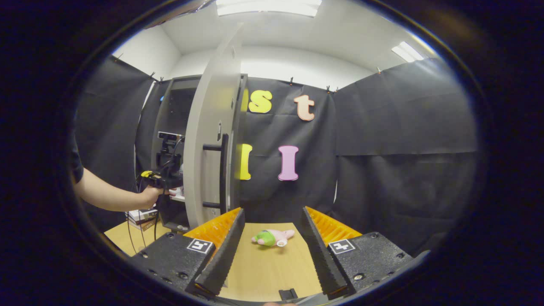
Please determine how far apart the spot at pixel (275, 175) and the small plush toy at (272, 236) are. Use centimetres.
43.9 centimetres
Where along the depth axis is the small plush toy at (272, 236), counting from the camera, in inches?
19.2 inches
